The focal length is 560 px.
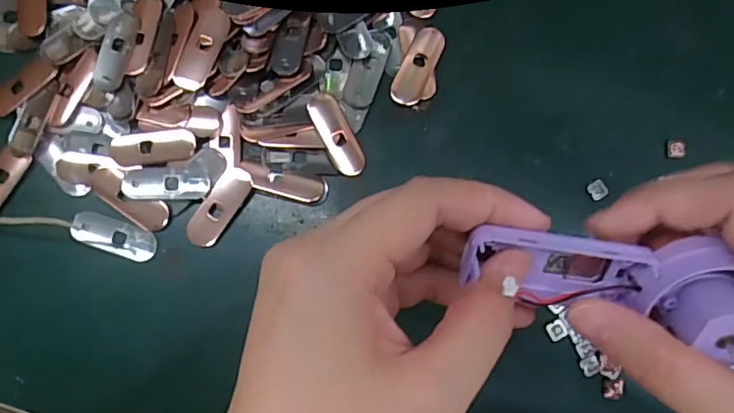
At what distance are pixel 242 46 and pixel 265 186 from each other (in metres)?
0.082

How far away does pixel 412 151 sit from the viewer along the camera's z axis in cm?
33.3

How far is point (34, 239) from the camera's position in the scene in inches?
12.56

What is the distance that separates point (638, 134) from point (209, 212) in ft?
0.849

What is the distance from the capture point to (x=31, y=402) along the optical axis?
30.9cm

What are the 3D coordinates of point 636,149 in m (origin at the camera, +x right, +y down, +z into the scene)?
(0.160, -0.034, 0.331)

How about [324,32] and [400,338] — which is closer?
[400,338]

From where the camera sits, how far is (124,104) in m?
0.326

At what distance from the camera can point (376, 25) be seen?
339 mm

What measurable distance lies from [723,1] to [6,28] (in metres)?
0.437

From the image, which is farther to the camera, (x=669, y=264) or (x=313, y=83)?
(x=313, y=83)

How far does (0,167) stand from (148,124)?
88 millimetres

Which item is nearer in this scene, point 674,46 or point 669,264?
point 669,264

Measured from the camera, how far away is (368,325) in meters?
0.146

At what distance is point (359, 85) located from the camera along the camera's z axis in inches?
13.14

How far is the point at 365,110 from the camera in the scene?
33.4cm

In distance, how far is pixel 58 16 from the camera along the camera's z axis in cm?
33.4

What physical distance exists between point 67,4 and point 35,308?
18.1 centimetres

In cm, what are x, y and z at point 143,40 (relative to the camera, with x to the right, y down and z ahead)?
(-13.2, -9.8, 32.8)

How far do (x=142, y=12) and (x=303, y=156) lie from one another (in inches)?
5.06

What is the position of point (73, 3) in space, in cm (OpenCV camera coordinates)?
(-17.7, -12.2, 33.5)
